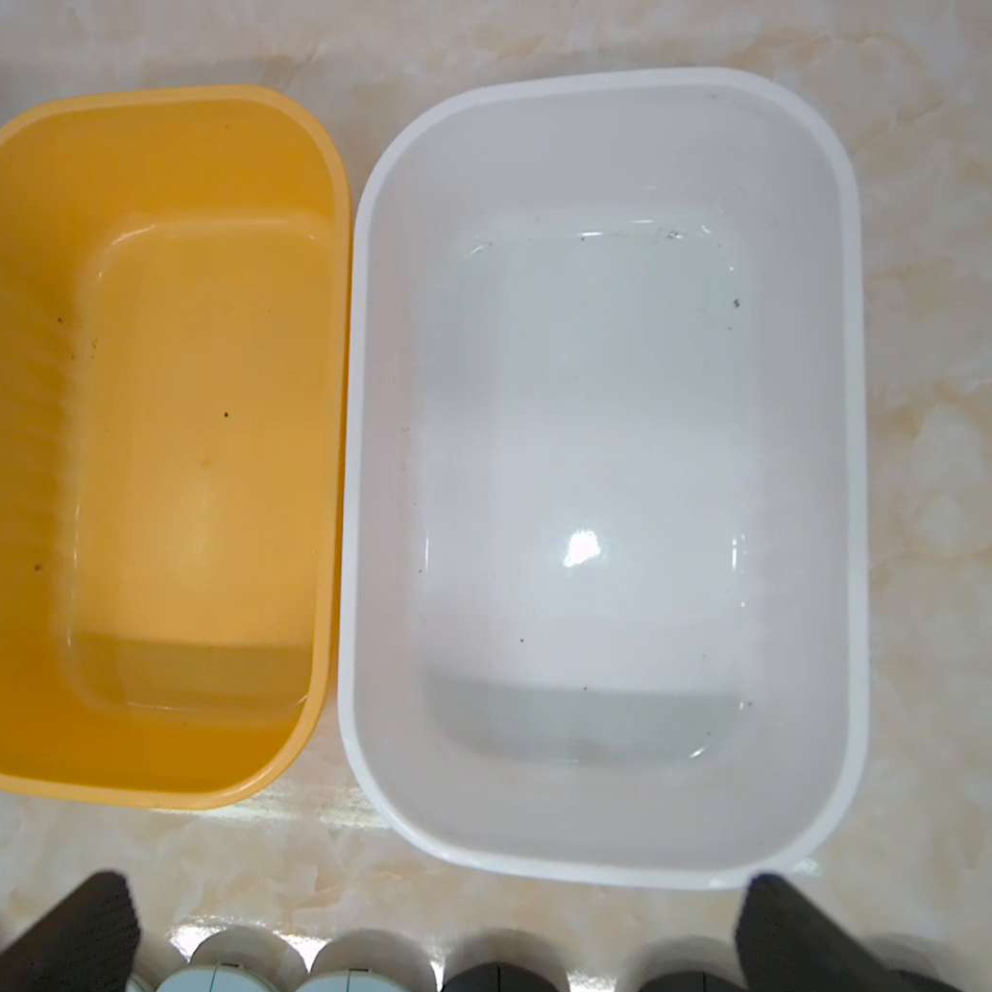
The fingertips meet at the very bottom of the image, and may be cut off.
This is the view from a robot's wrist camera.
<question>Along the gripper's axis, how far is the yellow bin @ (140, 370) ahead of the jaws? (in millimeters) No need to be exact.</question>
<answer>243 millimeters</answer>
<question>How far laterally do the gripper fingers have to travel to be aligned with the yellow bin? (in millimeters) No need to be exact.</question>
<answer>Left 141 millimeters</answer>
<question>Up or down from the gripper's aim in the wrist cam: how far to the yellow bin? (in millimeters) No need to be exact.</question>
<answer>Up 25 millimeters</answer>
